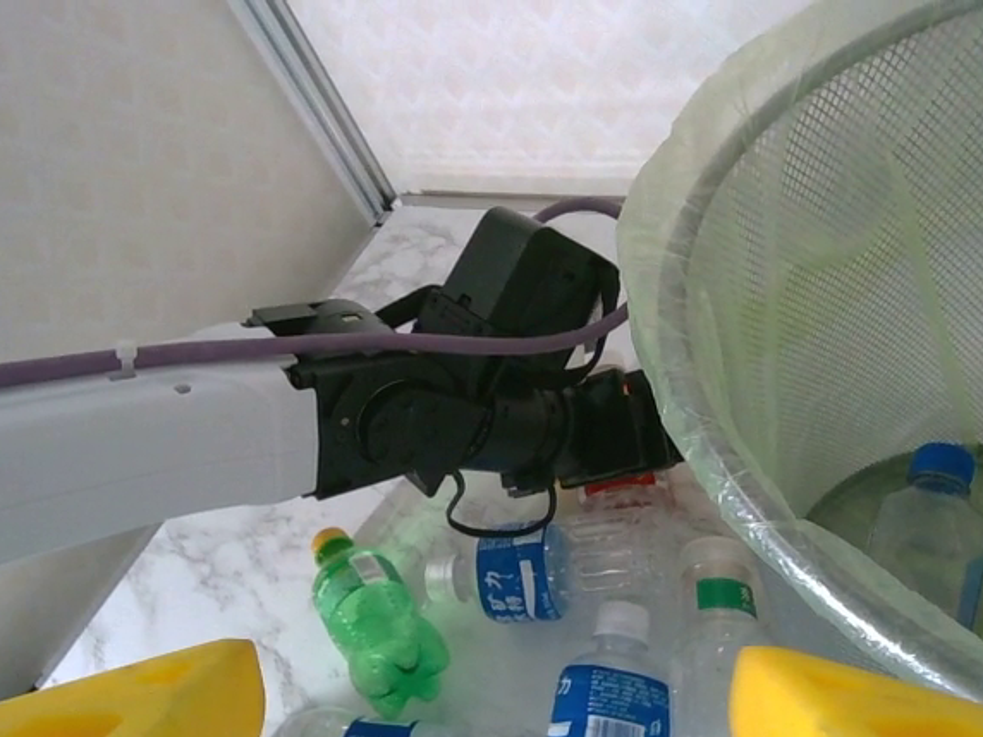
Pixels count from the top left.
**Question:** If you covered the half of the photo that doesn't show the part of the bin at (683, 258), which half would stay visible, right or left?
**Answer:** Right

**Question:** If arms enter from the left and right edges of the photo and the nearer arm always does the grasp, should the left arm take the bin at (683, 258)?
**Answer:** No

